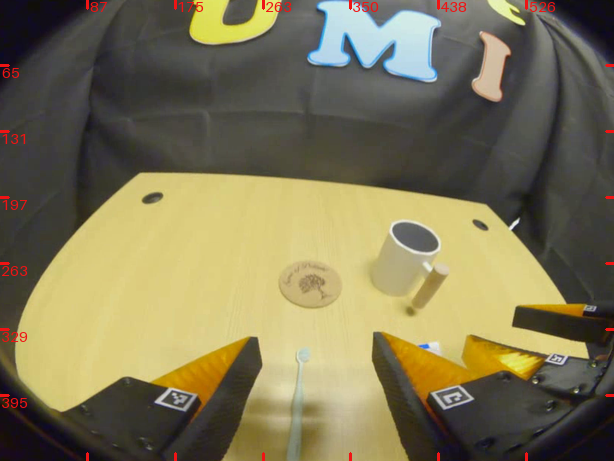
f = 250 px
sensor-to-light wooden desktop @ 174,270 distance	33.6 centimeters
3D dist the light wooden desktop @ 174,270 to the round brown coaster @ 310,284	21.7 centimeters
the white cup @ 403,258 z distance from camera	31.0 centimeters
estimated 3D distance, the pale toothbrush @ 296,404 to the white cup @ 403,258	25.2 centimeters
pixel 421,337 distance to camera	28.5 centimeters
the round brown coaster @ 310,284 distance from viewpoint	35.1 centimeters
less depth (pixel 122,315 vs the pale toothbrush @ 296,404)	the pale toothbrush @ 296,404
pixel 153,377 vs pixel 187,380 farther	pixel 153,377
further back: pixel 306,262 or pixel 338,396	pixel 306,262
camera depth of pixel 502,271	42.3 centimeters
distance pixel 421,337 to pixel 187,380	31.5 centimeters
